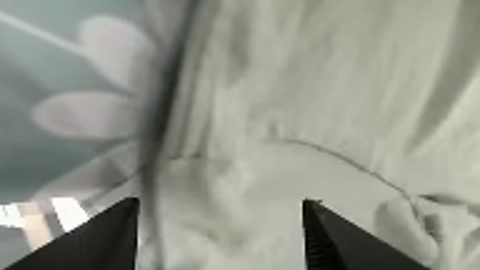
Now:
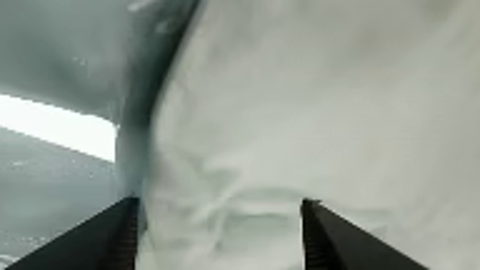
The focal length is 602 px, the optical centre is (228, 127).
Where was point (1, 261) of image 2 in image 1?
out of view
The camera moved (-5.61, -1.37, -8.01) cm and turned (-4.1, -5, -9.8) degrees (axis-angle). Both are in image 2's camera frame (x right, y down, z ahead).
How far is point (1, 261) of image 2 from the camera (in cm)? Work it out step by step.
Same point in image 1: out of view, so can't triangulate
Depth by eye ≈ 20.2 cm
